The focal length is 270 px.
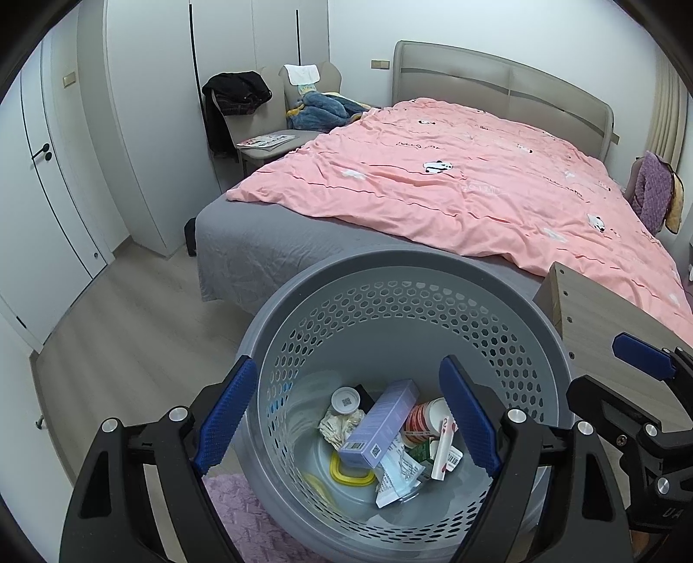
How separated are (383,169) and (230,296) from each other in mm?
564

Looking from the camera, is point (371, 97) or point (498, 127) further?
point (371, 97)

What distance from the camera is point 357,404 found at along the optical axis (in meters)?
0.35

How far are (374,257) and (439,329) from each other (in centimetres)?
12.3

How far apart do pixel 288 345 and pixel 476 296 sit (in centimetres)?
18.5

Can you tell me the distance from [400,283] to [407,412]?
0.623ft

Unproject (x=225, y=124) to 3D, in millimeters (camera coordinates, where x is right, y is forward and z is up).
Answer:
(-684, 1141, 953)

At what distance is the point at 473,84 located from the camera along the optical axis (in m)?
1.38

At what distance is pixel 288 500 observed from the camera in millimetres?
105

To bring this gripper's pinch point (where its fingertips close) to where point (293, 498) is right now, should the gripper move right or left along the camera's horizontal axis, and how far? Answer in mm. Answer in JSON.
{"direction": "left", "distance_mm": 30}

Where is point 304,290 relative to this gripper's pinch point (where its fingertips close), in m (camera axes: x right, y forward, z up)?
(-0.035, 0.084, 0.039)

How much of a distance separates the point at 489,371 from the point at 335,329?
0.18 m

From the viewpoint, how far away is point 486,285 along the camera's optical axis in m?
0.23

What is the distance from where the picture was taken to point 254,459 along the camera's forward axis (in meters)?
0.12

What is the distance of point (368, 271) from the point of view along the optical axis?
0.822ft

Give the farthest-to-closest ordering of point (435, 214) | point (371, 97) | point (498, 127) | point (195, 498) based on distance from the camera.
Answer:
point (371, 97), point (498, 127), point (435, 214), point (195, 498)

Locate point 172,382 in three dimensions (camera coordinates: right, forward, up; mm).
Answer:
(-652, 798, -320)

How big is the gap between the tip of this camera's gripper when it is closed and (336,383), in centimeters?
23.2

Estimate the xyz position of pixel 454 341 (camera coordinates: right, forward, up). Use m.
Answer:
(0.123, 0.290, -0.053)

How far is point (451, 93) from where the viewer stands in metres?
1.51

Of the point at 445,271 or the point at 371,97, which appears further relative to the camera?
the point at 371,97

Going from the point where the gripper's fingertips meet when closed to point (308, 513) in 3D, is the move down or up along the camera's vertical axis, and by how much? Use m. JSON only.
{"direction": "down", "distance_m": 0.083}

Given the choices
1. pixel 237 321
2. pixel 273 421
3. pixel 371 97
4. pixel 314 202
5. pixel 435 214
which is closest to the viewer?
pixel 273 421

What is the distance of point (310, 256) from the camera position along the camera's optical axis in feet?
1.73

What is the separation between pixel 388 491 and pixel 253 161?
1.39 metres

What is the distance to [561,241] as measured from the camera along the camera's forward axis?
47.4 cm

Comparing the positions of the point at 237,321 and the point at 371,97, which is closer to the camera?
the point at 237,321
